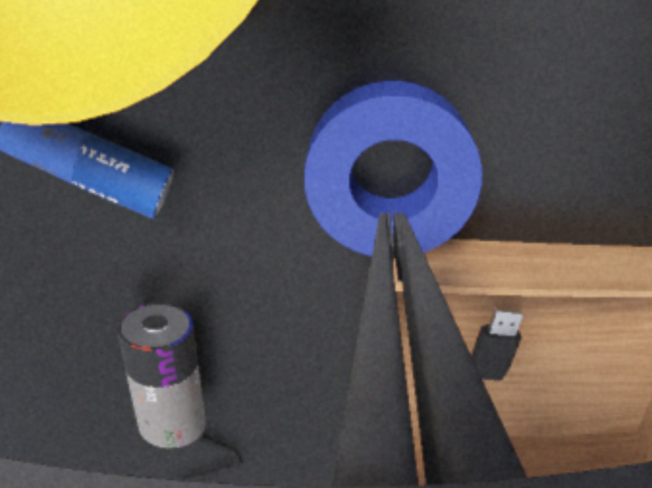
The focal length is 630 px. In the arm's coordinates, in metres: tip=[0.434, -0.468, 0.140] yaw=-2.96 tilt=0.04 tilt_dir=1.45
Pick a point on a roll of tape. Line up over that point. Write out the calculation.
Roll of tape: at (386, 120)
Spot straight below the gripper: (384, 145)
Error right in the picture ≈ 0.000 m
Error up in the picture ≈ 0.016 m
Picture right, in the arm's axes = (cos(yaw), sin(yaw)) = (cos(-2.96), sin(-2.96)) = (-0.984, -0.181)
Picture up, in the arm's axes = (-sin(yaw), cos(yaw)) = (0.181, -0.984)
Move = error right × picture right + error up × picture up = 0.000 × (-0.984, -0.181) + 0.016 × (0.181, -0.984) = (0.003, -0.016) m
Target = tip + move = (0.434, -0.468) + (0.003, -0.016) = (0.437, -0.484) m
Distance to move = √(0.003² + (-0.016)²) = 0.016 m
Lined up before moving (within 0.02 m)? 0.016 < 0.02, so yes
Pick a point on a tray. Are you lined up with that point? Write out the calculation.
Tray: at (589, 350)
Spot straight below the gripper: (384, 145)
Error right in the picture ≈ 0.097 m
Error up in the picture ≈ -0.102 m
Picture right, in the arm's axes = (cos(yaw), sin(yaw)) = (cos(-2.96), sin(-2.96)) = (-0.984, -0.181)
Picture up, in the arm's axes = (-sin(yaw), cos(yaw)) = (0.181, -0.984)
Move = error right × picture right + error up × picture up = 0.097 × (-0.984, -0.181) + (-0.102) × (0.181, -0.984) = (-0.114, 0.083) m
Target = tip + move = (0.434, -0.468) + (-0.114, 0.083) = (0.320, -0.385) m
Distance to move = √((-0.114)² + 0.083²) = 0.141 m
Lined up (within 0.02 m)? 0.141 ≥ 0.02, so no
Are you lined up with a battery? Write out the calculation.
Battery: at (89, 162)
Spot straight below the gripper: (384, 145)
Error right in the picture ≈ -0.110 m
Error up in the picture ≈ 0.002 m
Picture right, in the arm's axes = (cos(yaw), sin(yaw)) = (cos(-2.96), sin(-2.96)) = (-0.984, -0.181)
Picture up, in the arm's axes = (-sin(yaw), cos(yaw)) = (0.181, -0.984)
Move = error right × picture right + error up × picture up = -0.110 × (-0.984, -0.181) + 0.002 × (0.181, -0.984) = (0.109, 0.018) m
Target = tip + move = (0.434, -0.468) + (0.109, 0.018) = (0.543, -0.450) m
Distance to move = √(0.109² + 0.018²) = 0.110 m
Lined up (within 0.02 m)? 0.110 ≥ 0.02, so no
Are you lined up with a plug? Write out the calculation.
Plug: at (498, 344)
Spot straight below the gripper: (384, 145)
Error right in the picture ≈ 0.050 m
Error up in the picture ≈ -0.086 m
Picture right, in the arm's axes = (cos(yaw), sin(yaw)) = (cos(-2.96), sin(-2.96)) = (-0.984, -0.181)
Picture up, in the arm's axes = (-sin(yaw), cos(yaw)) = (0.181, -0.984)
Move = error right × picture right + error up × picture up = 0.050 × (-0.984, -0.181) + (-0.086) × (0.181, -0.984) = (-0.065, 0.076) m
Target = tip + move = (0.434, -0.468) + (-0.065, 0.076) = (0.369, -0.392) m
Distance to move = √((-0.065)² + 0.076²) = 0.100 m
Lined up (within 0.02 m)? 0.100 ≥ 0.02, so no
